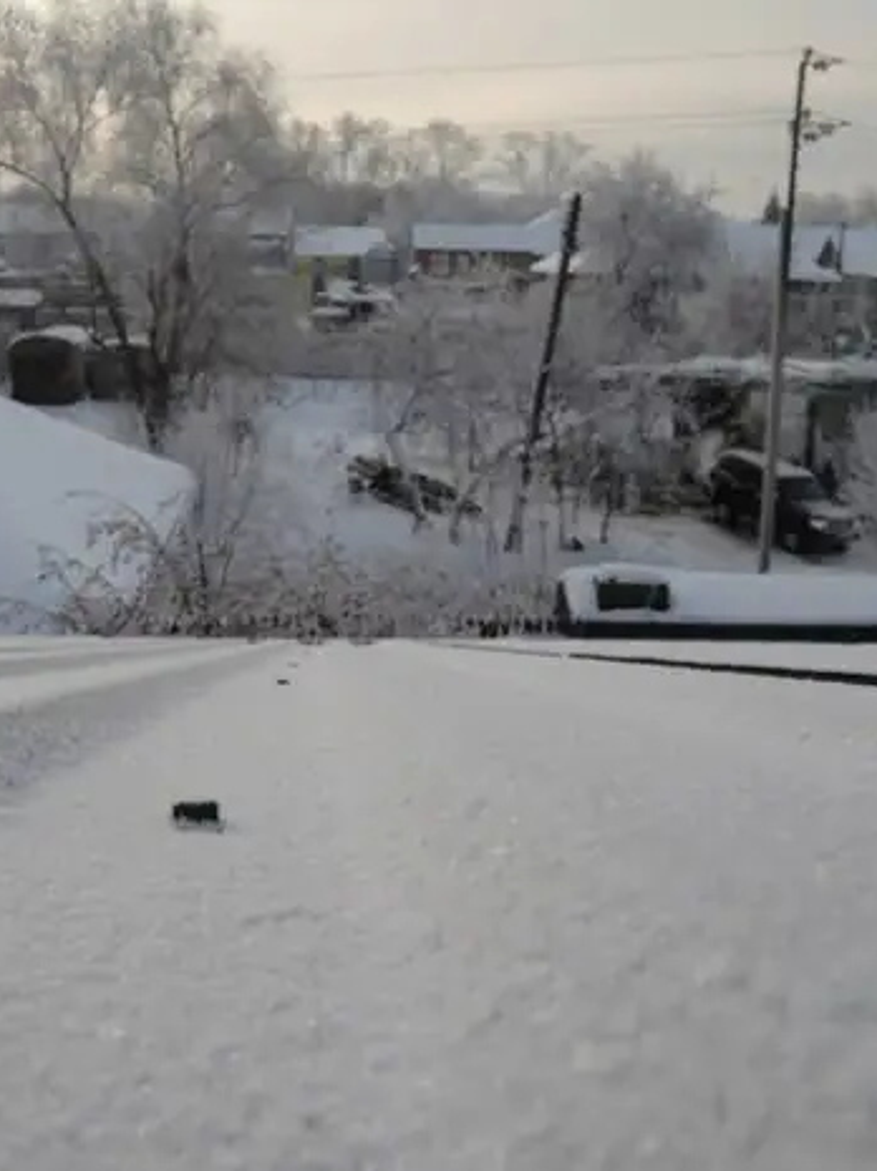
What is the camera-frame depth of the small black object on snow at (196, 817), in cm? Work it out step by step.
Edge pixels: (170, 815), (221, 815)
True size parallel to the image plane ≈ 7.1 cm
Apparent size = 221 − 170 = 51 px
Focal length ≈ 1570 px
Depth = focal length × true size ÷ apparent size = 1570 × 7.1 ÷ 51 = 218.6 cm
